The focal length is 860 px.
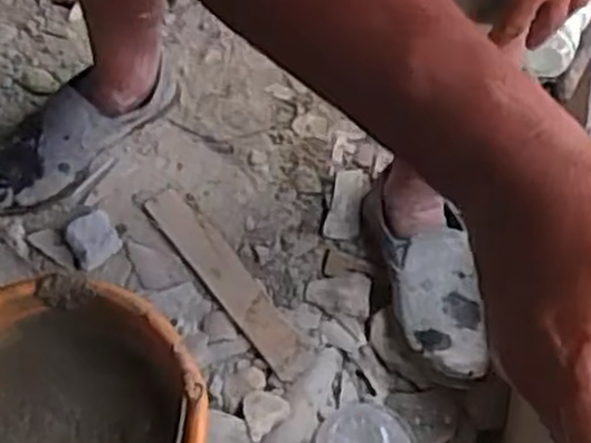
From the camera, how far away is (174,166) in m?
1.02

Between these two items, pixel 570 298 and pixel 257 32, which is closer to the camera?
pixel 570 298

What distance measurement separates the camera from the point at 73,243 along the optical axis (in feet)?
3.12

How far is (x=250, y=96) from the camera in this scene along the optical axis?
1.07 meters

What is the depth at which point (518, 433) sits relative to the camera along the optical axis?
797 millimetres

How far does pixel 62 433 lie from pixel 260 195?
1.230 ft

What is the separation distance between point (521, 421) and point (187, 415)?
0.31 m

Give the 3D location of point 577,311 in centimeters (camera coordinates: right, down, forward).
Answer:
(9.1, 2.9, 28.0)

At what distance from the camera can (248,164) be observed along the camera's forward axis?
1.03 m

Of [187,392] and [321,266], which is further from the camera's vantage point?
[321,266]

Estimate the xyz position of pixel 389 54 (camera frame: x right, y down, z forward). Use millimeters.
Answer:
(36, -64, 329)

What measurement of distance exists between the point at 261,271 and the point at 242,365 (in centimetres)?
11.3

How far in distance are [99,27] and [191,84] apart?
0.674 ft

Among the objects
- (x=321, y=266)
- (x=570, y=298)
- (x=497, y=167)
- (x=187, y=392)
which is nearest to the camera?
(x=570, y=298)

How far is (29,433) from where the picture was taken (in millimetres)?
744

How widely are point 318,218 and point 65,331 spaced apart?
339 mm

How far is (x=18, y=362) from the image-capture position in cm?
76.3

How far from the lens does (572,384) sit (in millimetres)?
273

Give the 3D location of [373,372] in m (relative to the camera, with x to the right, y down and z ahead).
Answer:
(0.083, 0.159, 0.912)

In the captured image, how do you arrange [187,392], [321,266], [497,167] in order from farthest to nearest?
[321,266], [187,392], [497,167]

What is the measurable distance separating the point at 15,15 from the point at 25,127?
200 millimetres

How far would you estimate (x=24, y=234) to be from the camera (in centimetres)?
96.2

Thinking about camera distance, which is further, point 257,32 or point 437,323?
point 437,323
